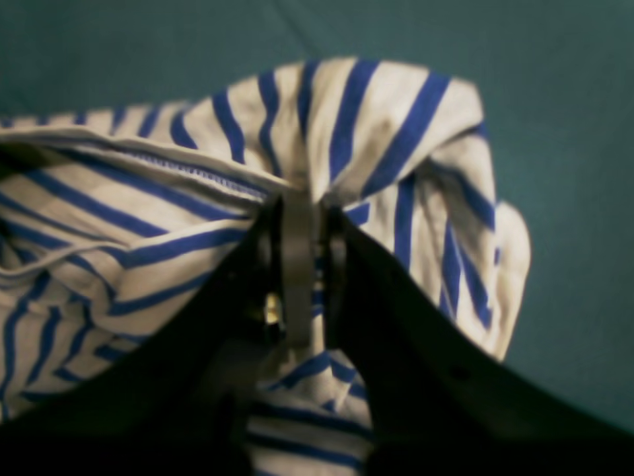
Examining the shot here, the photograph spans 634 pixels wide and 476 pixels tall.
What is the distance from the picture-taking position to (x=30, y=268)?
0.14 metres

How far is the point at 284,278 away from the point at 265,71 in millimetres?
87

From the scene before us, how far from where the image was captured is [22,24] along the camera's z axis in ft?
0.53

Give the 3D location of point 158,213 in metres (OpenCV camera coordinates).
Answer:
(-0.058, -0.009, 0.132)

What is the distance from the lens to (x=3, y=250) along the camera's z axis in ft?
0.47

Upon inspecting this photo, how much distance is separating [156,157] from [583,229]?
14.8 cm

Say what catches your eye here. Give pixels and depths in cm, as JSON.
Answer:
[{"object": "T-shirt", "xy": [86, 218], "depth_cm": 13.6}]

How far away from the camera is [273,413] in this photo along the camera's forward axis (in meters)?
0.14

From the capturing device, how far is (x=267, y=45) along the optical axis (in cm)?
13.6

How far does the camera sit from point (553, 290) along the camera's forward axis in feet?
0.42

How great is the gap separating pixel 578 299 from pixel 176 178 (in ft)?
0.48

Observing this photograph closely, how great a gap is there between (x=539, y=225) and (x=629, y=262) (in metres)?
0.03

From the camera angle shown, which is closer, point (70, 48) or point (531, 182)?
point (531, 182)

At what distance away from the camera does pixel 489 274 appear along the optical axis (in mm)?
121

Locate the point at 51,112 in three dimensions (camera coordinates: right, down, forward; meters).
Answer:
(-0.123, -0.058, 0.165)

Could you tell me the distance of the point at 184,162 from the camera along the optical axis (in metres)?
0.12

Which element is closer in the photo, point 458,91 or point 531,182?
point 458,91

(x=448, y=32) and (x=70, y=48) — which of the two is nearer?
(x=448, y=32)
